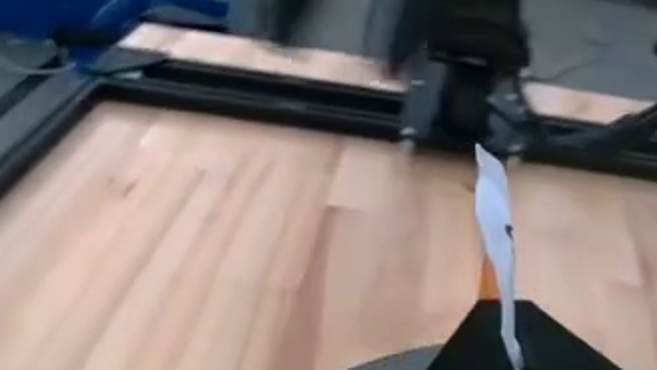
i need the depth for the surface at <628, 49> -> 309.0 cm
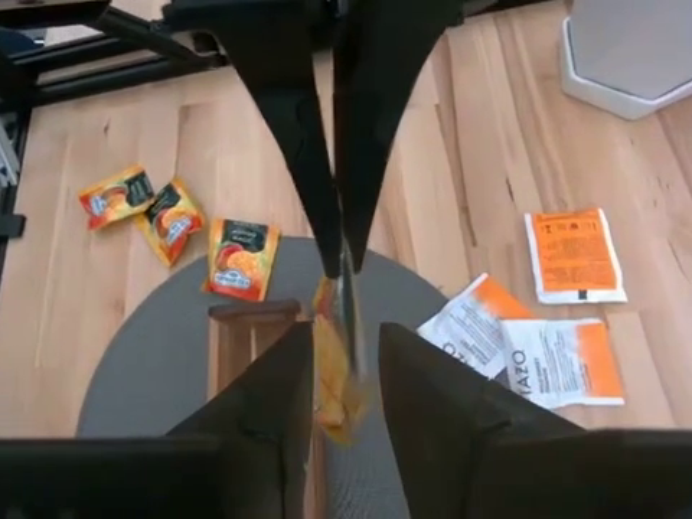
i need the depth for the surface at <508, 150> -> 44.0 cm
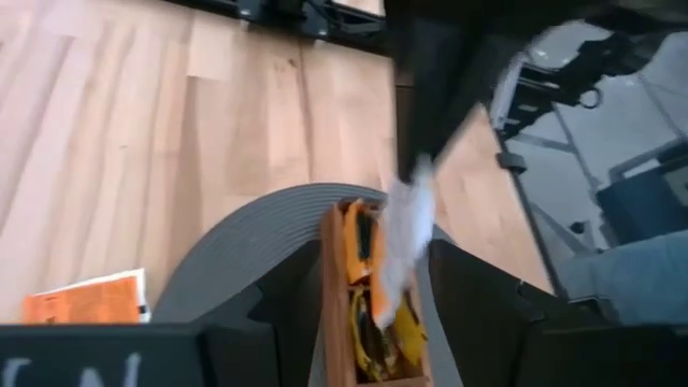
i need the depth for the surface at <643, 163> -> 145.6 cm
